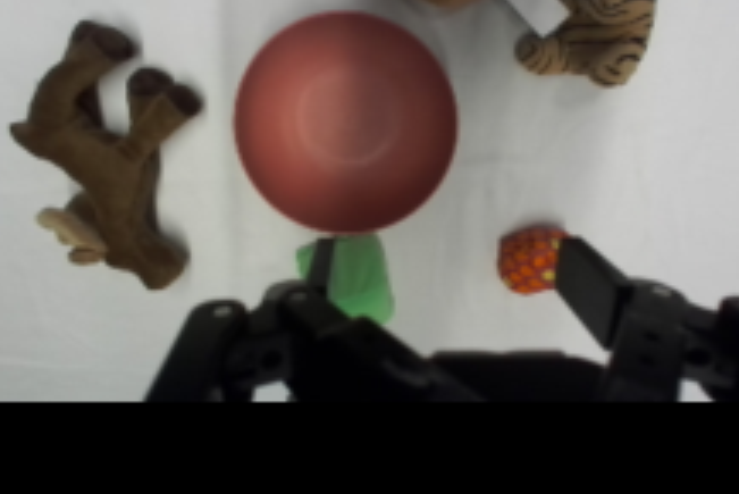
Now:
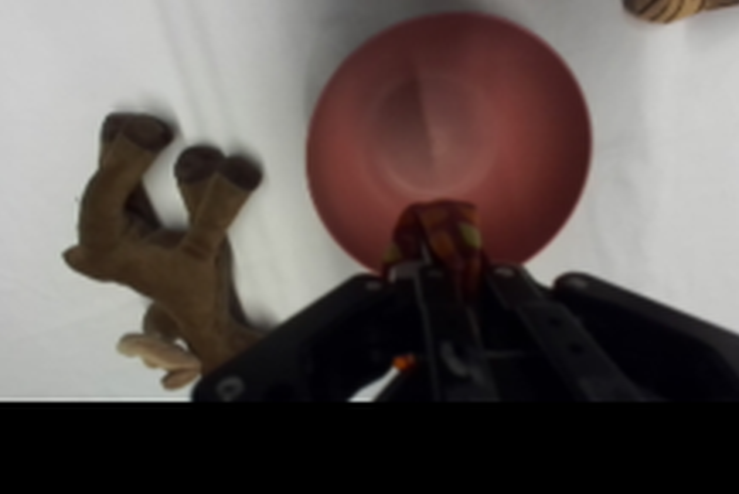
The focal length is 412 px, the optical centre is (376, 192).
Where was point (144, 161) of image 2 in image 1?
[103, 66]
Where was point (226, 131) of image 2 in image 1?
[180, 63]
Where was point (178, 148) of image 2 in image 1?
[136, 65]
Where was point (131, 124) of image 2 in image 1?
[100, 32]
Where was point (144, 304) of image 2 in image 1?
[71, 192]
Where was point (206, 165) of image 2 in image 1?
[155, 85]
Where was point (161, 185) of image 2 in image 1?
[113, 92]
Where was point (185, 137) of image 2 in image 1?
[144, 58]
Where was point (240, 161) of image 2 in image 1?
[185, 90]
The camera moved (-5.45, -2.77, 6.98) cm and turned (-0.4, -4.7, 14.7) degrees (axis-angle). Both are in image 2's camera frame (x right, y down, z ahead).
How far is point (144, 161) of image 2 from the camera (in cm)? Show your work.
Same point in image 1: (103, 66)
Lens distortion: small
Corrected for the turn = (103, 66) rotated by (0.4, 4.7, -14.7) degrees = (127, 135)
Shift in y = 135 − 161 = -26 px
Pixels from centre = 135 − 192 = -57 px
Depth = (focal length × move down − pixels from centre × move ahead) ÷ shift = (412 × (-2.77) − (-57) × 6.98) ÷ (-26) = (-1141.24 − (-397.86)) ÷ (-26) = -743.38 ÷ (-26) = 28.6 cm
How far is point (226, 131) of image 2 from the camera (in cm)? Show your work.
Same point in image 1: (180, 63)
Lens distortion: small
Corrected for the turn = (180, 63) rotated by (0.4, 4.7, -14.7) degrees = (194, 113)
Shift in x = 194 − 226 = -32 px
Pixels from centre = 194 − 376 = -182 px
Depth = (focal length × move right − pixels from centre × move ahead) ÷ shift = (412 × (-5.45) − (-182) × 6.98) ÷ (-32) = (-2245.4 − (-1270.36)) ÷ (-32) = -975.04 ÷ (-32) = 30.5 cm
